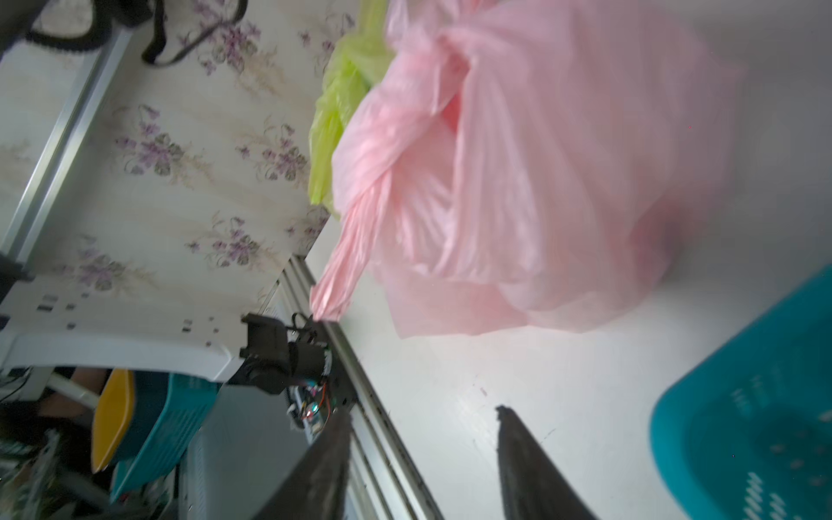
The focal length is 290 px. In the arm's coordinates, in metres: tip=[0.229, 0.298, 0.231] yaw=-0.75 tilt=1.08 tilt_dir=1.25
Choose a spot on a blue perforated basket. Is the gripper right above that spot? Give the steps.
Blue perforated basket: pixel (741, 428)
Going straight down, the gripper lands at: (579, 419)
Offset right in the picture: about 0.095 m
Offset up in the picture: about -0.003 m
Picture right, in the arm's axes = (cos(yaw), sin(yaw)) = (cos(-0.75), sin(-0.75)) = (0.732, -0.682)
Picture up, in the arm's axes = (-sin(yaw), cos(yaw)) = (0.682, 0.732)
Move = offset right * picture right + offset up * picture up = 0.095 * (0.732, -0.682) + (-0.003) * (0.682, 0.732) = (0.067, -0.067) m
Goal = tip + move = (0.229, 0.298) + (0.067, -0.067) = (0.296, 0.231) m
Length of the move = sqrt(0.067^2 + (-0.067)^2) = 0.095 m
Lined up (within 0.02 m)? 0.095 >= 0.02, so no
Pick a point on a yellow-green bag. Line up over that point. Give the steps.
Yellow-green bag: pixel (362, 56)
Going straight down, the gripper lands at: (579, 419)
Offset right in the picture: about -0.099 m
Offset up in the picture: about 0.318 m
Picture right, in the arm's axes = (cos(yaw), sin(yaw)) = (cos(-0.75), sin(-0.75)) = (0.732, -0.682)
Picture up, in the arm's axes = (-sin(yaw), cos(yaw)) = (0.682, 0.732)
Move = offset right * picture right + offset up * picture up = -0.099 * (0.732, -0.682) + 0.318 * (0.682, 0.732) = (0.144, 0.300) m
Goal = tip + move = (0.229, 0.298) + (0.144, 0.300) = (0.373, 0.598) m
Length of the move = sqrt(0.144^2 + 0.300^2) = 0.333 m
Already lined up (within 0.02 m)? 0.333 >= 0.02, so no
